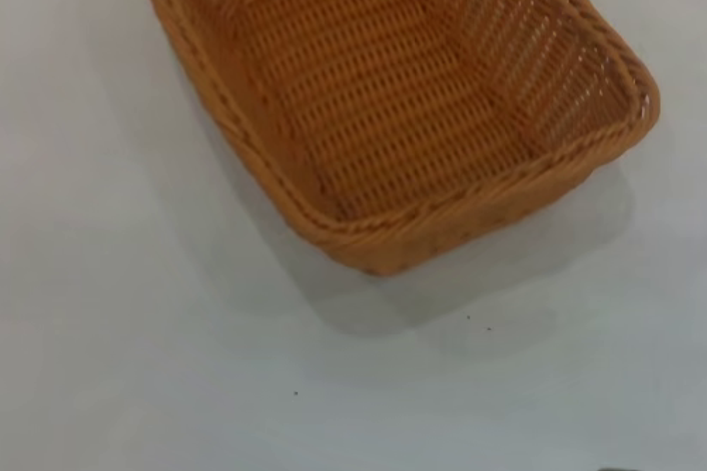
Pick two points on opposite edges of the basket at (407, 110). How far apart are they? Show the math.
Physical size: about 21.2 cm
Opposite edges: (218, 124), (654, 124)
Apparent size = 654 - 218 = 436 px
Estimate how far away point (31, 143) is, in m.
0.525
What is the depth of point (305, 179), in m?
0.493
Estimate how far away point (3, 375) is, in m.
0.455
